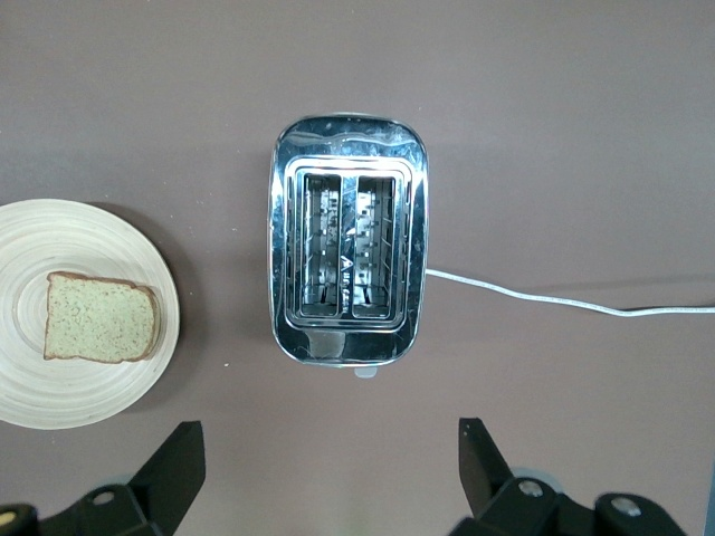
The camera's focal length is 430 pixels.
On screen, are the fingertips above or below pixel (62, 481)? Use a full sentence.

In the image, the fingertips are above pixel (62, 481).

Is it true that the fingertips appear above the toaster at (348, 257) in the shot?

No.

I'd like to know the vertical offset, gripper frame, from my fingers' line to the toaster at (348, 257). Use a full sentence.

Looking through the wrist camera, the vertical separation between the gripper's forward line and the toaster at (348, 257) is 4.1cm up.

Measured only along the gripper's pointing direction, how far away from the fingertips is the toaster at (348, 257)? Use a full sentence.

Moving straight along its axis, the tool tip reaches the level of the toaster at (348, 257) after 26.5cm.

